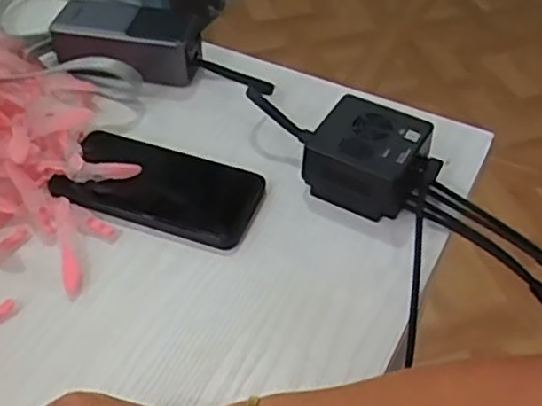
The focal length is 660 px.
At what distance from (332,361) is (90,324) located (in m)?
0.161

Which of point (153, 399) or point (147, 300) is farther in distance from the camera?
point (147, 300)

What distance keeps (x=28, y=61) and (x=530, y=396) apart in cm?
50.9

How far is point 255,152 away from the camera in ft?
1.809

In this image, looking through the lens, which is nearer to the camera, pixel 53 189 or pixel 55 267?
pixel 55 267

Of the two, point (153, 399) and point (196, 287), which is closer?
point (153, 399)

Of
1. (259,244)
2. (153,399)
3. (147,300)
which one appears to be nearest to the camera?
(153,399)

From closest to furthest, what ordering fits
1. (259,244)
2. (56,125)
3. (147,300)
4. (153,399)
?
(153,399)
(147,300)
(259,244)
(56,125)

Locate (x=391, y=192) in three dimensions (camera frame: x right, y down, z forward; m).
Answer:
(0.086, -0.007, 0.477)

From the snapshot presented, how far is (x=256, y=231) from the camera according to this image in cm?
49.8

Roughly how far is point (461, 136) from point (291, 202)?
0.570ft

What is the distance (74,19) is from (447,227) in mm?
373

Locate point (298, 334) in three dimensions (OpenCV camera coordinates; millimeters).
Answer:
(18, 85, 431)

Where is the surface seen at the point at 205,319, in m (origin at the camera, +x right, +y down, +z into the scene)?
(-0.043, 0.076, 0.434)

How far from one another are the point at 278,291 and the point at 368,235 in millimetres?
85

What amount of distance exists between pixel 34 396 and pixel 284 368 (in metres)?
0.154

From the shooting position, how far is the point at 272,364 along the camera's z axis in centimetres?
41.5

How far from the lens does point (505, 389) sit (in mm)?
354

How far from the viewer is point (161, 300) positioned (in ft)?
1.465

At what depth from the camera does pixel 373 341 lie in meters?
0.430

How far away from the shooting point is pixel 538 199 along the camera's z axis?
1.642m

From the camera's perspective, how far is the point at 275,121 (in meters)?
0.537

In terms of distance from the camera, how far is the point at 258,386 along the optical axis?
408mm
